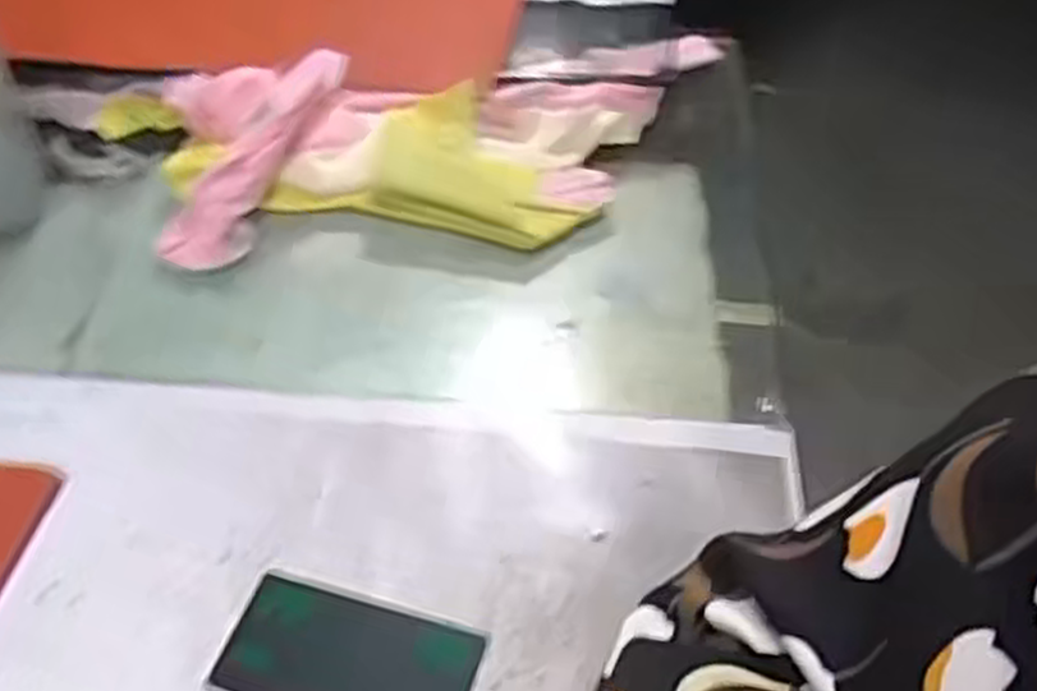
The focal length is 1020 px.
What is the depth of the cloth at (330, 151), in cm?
53.6
